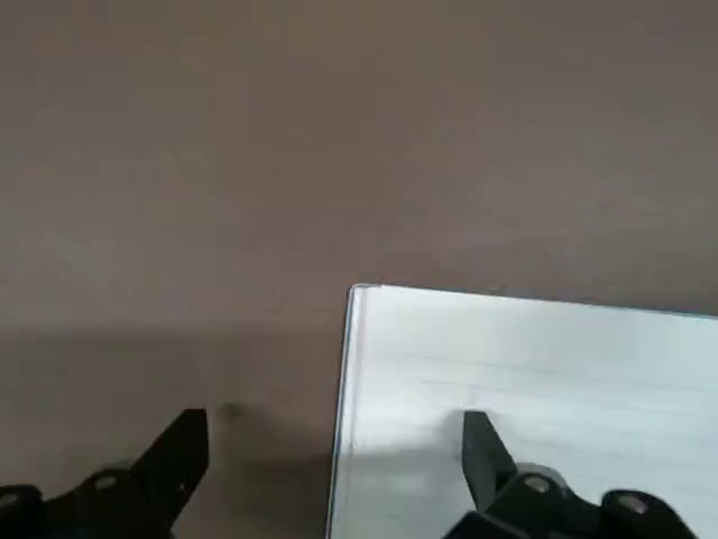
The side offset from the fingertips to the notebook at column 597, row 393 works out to 3.5 in right.
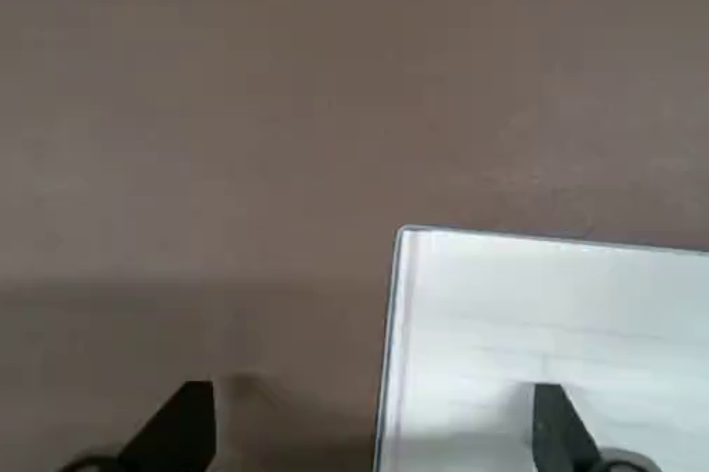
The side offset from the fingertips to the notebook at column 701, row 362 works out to 3.5 in right.
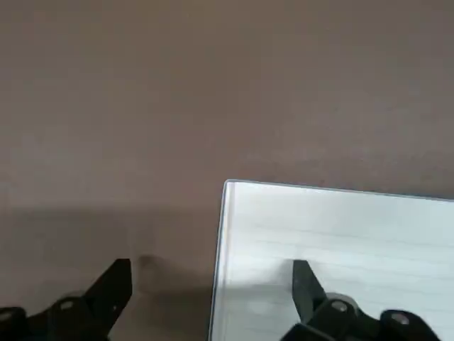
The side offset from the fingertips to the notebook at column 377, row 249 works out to 3.5 in right.
